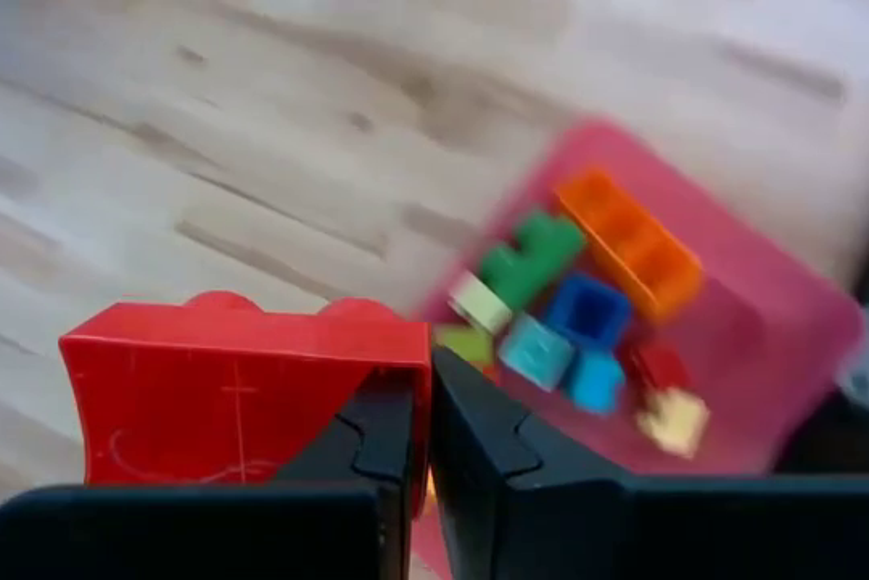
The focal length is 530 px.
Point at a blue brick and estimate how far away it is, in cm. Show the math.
Pixel: (589, 311)
Endpoints: (555, 298), (622, 331)
Apparent span = √((622 − 555)² + (331 − 298)²) = 75 px
Real span ≈ 4.0 cm
Depth = focal length × real span ÷ apparent span = 530 × 4.0 ÷ 75 = 28.3 cm
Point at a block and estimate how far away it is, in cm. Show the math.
Pixel: (535, 353)
Endpoints: (508, 335), (564, 371)
Apparent span = √((564 − 508)² + (371 − 335)²) = 67 px
Real span ≈ 4.0 cm
Depth = focal length × real span ÷ apparent span = 530 × 4.0 ÷ 67 = 31.6 cm
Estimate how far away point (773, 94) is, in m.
0.336
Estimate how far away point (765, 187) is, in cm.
33.4
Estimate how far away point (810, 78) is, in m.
0.333
